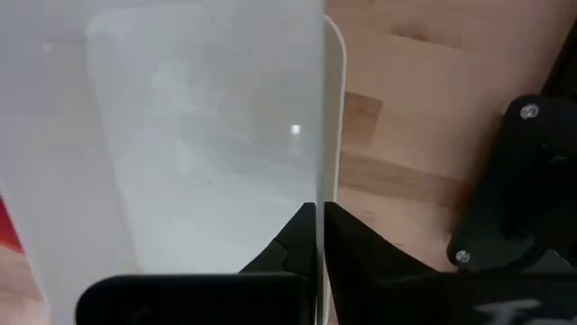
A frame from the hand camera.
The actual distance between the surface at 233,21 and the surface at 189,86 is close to 0.055 metres.
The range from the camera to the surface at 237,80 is 0.205 metres.
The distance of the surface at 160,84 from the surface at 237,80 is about 0.060 metres.
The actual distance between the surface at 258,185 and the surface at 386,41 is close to 0.138 metres.
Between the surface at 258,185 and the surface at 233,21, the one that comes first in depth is the surface at 233,21.
